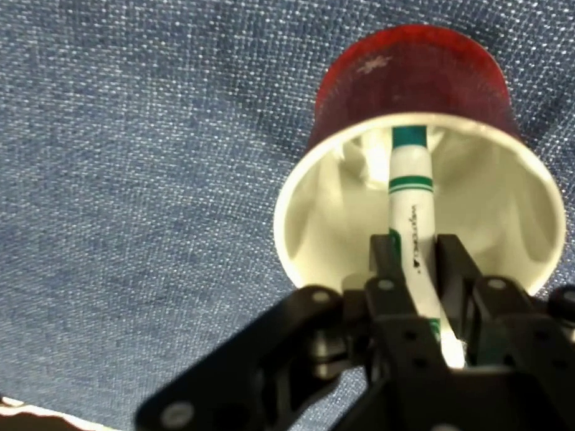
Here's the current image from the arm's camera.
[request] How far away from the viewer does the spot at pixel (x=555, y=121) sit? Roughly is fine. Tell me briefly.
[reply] From the lens, the spot at pixel (x=555, y=121) is about 20 cm away.
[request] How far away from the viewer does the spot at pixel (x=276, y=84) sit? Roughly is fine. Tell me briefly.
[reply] From the lens, the spot at pixel (x=276, y=84) is about 21 cm away.
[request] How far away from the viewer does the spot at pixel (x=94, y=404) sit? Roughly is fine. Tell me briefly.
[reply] From the lens, the spot at pixel (x=94, y=404) is about 44 cm away.
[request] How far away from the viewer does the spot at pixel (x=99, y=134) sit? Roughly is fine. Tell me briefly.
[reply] From the lens, the spot at pixel (x=99, y=134) is about 25 cm away.
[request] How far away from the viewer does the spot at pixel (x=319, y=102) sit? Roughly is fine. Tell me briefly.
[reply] From the lens, the spot at pixel (x=319, y=102) is about 20 cm away.
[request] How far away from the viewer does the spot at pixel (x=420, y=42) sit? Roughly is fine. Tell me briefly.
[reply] From the lens, the spot at pixel (x=420, y=42) is about 17 cm away.
